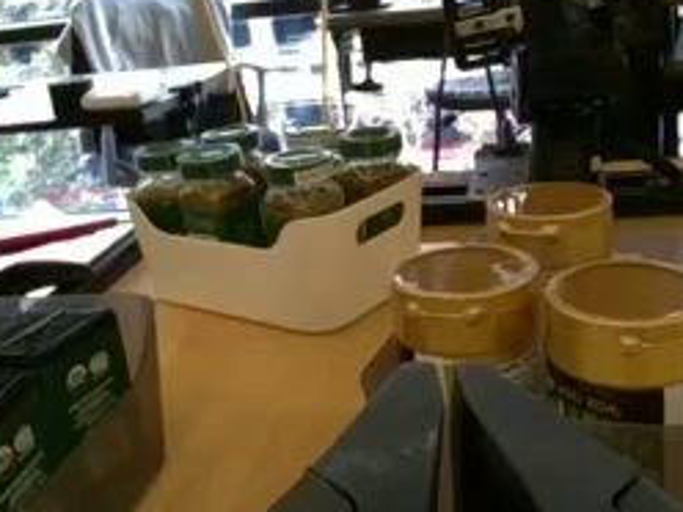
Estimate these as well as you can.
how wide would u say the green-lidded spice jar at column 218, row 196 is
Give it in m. About 0.052 m across.
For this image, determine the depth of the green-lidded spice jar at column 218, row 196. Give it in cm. It's roughly 59.2 cm from the lens.
